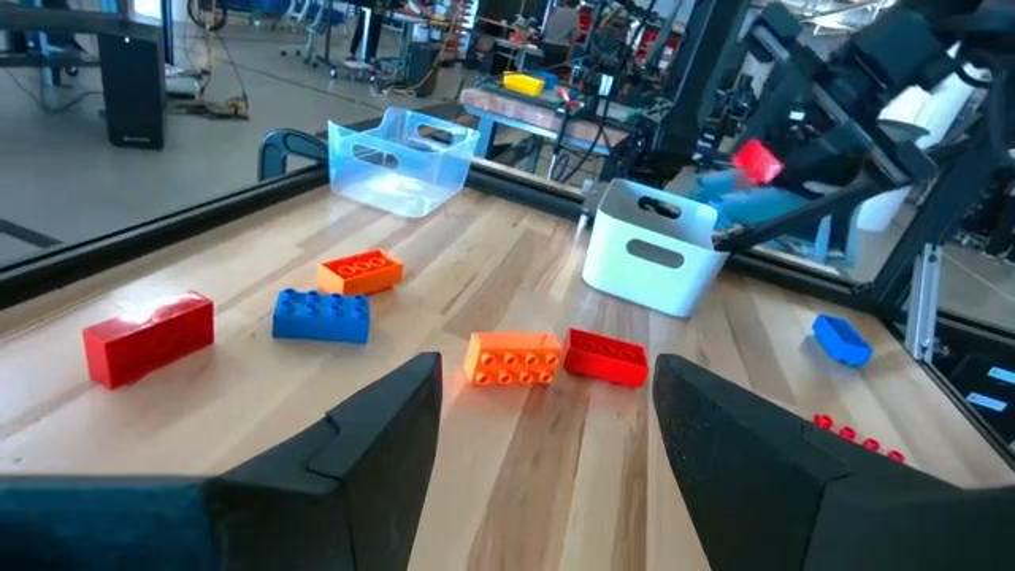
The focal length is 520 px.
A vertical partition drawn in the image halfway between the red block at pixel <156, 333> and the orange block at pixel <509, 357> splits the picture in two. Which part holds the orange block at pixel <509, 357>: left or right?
right
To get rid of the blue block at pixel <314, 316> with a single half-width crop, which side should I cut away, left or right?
left
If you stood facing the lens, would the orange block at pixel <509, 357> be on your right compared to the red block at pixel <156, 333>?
no
